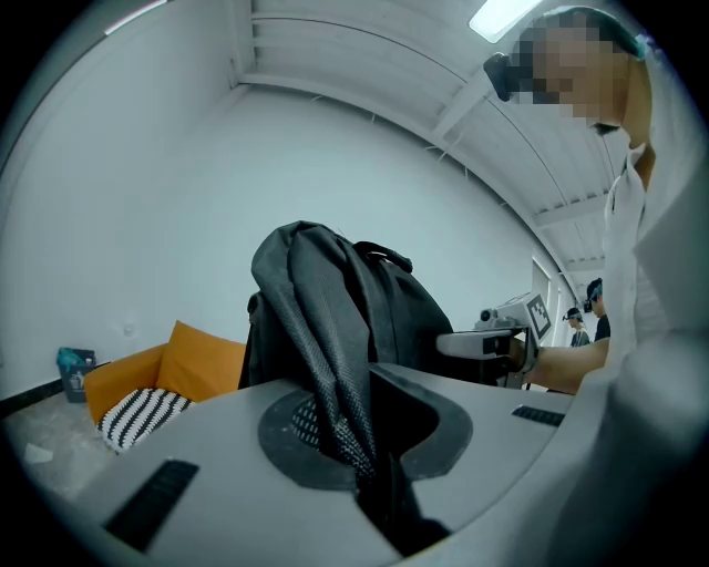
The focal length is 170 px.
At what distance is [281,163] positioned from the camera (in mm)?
959

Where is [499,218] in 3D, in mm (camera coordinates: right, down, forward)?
(1738, -773, 1587)

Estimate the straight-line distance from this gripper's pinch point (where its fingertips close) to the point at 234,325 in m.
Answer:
1.027

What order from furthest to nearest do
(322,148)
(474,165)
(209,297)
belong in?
(474,165) > (322,148) > (209,297)

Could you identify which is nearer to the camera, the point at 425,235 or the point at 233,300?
the point at 233,300

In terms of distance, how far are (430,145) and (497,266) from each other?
145.6 centimetres

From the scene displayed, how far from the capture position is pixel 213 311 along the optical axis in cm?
79.1

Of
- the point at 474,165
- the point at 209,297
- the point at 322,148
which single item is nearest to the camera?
the point at 209,297

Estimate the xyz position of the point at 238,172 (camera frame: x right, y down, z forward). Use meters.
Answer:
(-0.776, -0.736, 0.861)

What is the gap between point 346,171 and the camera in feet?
3.569

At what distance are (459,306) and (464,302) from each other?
7.9cm

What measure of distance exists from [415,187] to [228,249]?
1.445 m

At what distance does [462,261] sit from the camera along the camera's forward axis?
133.4 cm

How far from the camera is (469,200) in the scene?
4.698 ft

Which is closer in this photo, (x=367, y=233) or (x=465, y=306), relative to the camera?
(x=367, y=233)

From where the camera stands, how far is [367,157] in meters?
1.142

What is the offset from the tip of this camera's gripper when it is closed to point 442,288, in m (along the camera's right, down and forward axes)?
(0.687, -0.005, 1.137)

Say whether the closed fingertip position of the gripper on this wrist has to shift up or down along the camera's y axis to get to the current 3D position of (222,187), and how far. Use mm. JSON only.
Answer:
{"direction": "up", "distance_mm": 665}

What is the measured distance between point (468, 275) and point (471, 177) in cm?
115.1

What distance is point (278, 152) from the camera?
37.49 inches

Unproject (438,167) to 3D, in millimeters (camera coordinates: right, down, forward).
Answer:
(804, -1117, 1343)

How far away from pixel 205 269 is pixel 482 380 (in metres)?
1.237

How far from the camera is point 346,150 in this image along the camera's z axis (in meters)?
1.098

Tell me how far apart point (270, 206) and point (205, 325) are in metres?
0.820

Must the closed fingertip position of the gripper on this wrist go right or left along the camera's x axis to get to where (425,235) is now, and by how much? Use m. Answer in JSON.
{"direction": "right", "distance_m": 0.546}

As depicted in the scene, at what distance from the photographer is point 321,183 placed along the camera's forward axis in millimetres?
1036

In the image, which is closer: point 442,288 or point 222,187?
point 222,187
